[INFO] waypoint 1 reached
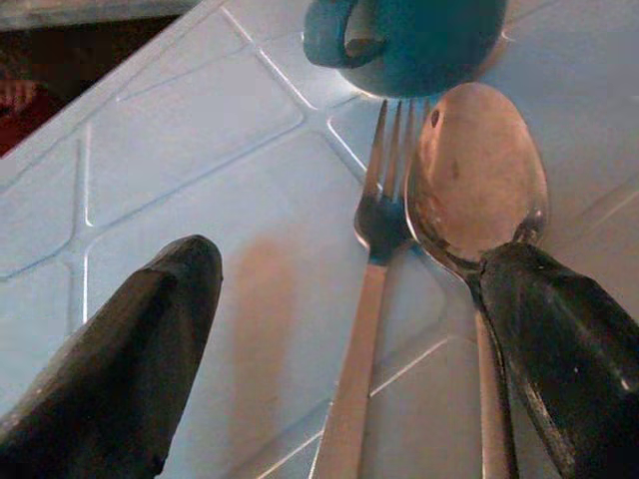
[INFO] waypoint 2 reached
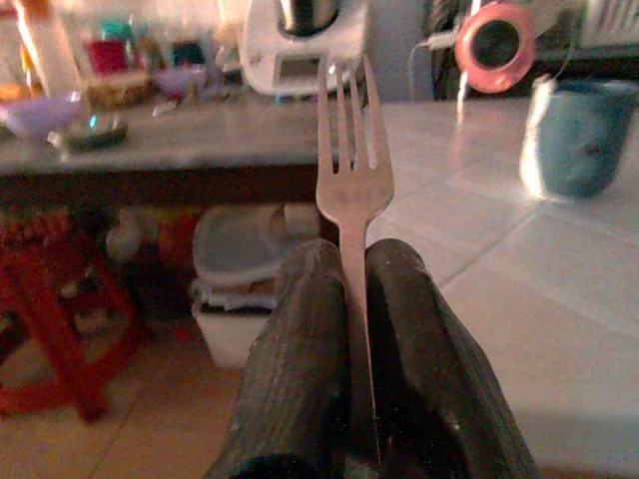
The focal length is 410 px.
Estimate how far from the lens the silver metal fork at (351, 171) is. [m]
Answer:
Maybe 0.121 m.
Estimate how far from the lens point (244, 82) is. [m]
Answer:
It's about 0.987 m away.
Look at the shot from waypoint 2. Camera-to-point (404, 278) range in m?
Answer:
About 0.076 m from the camera.
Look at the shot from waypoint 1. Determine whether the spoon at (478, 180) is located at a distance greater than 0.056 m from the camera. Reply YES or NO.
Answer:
YES
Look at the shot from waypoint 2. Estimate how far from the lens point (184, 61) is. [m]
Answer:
That's 0.999 m.
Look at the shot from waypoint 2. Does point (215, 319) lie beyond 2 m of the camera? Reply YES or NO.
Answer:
NO
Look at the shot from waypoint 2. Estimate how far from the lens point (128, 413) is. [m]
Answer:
Around 1.025 m.
